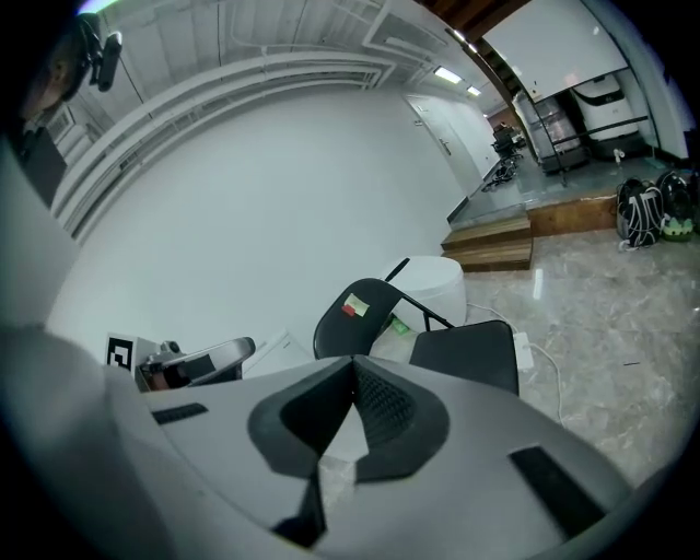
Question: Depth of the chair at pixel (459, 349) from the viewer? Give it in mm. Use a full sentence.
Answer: The camera is separated from the chair at pixel (459, 349) by 525 millimeters.

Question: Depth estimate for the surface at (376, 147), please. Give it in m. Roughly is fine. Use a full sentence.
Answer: Measured from the camera, the surface at (376, 147) is 1.62 meters away.

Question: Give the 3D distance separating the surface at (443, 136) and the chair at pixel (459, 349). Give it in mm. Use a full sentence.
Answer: As the crow flies, the surface at (443, 136) to the chair at pixel (459, 349) is 3532 millimeters.

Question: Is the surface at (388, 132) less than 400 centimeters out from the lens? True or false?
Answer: true

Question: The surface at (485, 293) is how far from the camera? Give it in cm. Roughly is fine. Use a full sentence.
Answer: From where the picture was taken, the surface at (485, 293) is about 111 centimeters away.

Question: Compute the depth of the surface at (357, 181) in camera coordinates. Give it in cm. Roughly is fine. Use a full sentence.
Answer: Measured from the camera, the surface at (357, 181) is 150 centimeters away.

